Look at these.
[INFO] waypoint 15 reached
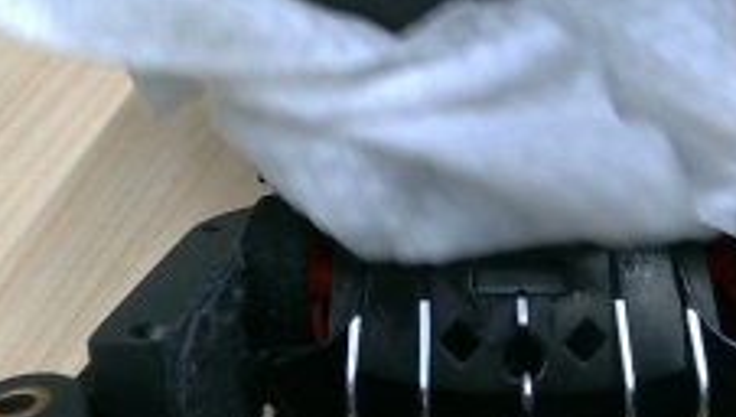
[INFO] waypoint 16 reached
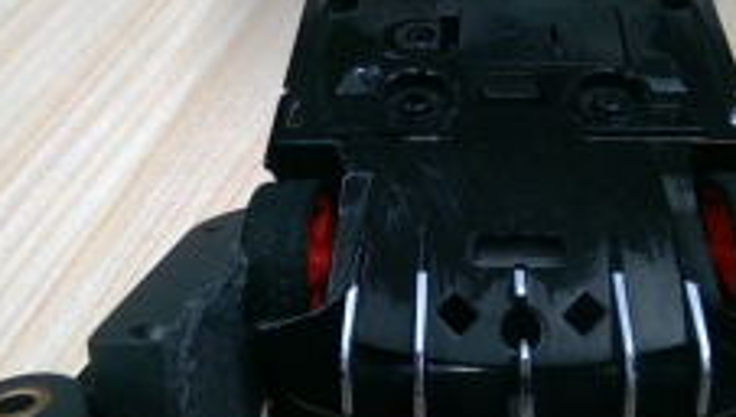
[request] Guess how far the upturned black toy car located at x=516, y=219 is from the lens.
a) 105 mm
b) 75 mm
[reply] b) 75 mm
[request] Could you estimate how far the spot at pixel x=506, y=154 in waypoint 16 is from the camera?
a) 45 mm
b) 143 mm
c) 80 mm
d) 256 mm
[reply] c) 80 mm
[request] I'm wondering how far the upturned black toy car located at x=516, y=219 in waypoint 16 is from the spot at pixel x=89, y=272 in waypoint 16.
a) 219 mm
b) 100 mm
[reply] b) 100 mm
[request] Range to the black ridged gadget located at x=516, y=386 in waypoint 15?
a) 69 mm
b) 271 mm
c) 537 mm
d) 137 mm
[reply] a) 69 mm
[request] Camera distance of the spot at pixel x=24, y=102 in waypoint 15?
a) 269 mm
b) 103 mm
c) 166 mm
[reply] c) 166 mm
